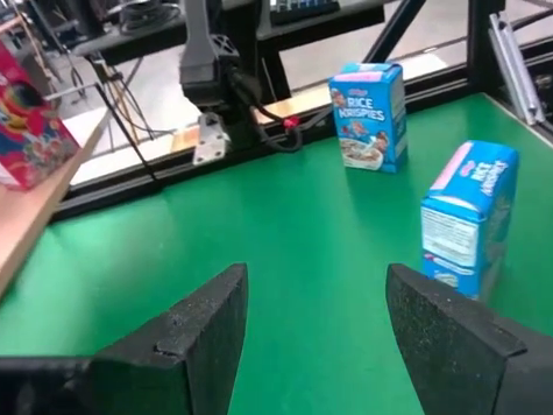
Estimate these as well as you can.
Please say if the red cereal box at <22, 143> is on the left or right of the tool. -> left
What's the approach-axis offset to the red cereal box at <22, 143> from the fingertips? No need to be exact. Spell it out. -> twenty-six centimetres
